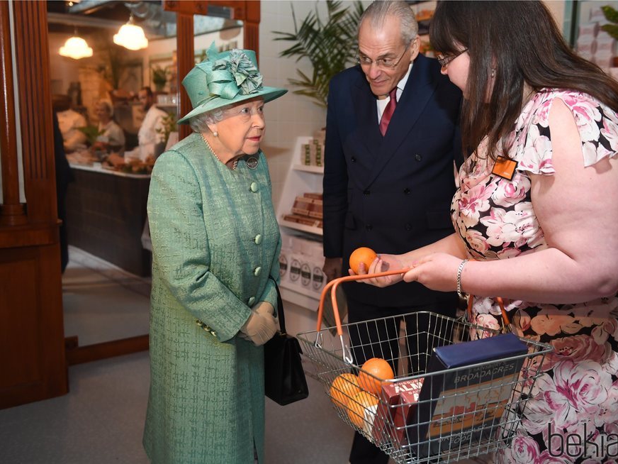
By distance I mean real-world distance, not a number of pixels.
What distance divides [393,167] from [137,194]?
2283 millimetres

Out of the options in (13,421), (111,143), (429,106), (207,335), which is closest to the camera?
(207,335)

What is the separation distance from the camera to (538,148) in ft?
3.96

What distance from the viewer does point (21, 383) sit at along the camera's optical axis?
3.50 meters

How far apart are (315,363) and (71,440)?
2.25 metres

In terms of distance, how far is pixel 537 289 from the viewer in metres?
1.18

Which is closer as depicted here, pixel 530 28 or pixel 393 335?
pixel 530 28

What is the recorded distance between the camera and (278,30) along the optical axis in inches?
178

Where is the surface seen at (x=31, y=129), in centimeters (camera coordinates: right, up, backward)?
(-151, 56, -340)

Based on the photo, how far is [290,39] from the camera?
4379 millimetres

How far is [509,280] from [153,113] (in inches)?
131

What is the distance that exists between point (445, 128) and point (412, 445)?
5.07ft

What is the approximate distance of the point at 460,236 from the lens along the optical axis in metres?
1.53

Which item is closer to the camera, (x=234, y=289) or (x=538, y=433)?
(x=538, y=433)

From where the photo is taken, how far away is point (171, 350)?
202cm

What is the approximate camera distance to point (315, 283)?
403 centimetres

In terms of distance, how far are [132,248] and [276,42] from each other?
5.93 ft

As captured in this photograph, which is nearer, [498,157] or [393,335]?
[498,157]

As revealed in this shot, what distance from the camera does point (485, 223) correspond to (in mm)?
1336

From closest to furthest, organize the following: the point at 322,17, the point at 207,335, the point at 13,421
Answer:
1. the point at 207,335
2. the point at 13,421
3. the point at 322,17

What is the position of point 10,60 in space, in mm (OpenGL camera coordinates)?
(-1575, 905, -3299)

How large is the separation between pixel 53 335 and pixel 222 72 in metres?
2.30

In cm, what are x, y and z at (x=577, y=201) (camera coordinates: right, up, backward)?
(50, 6, -113)
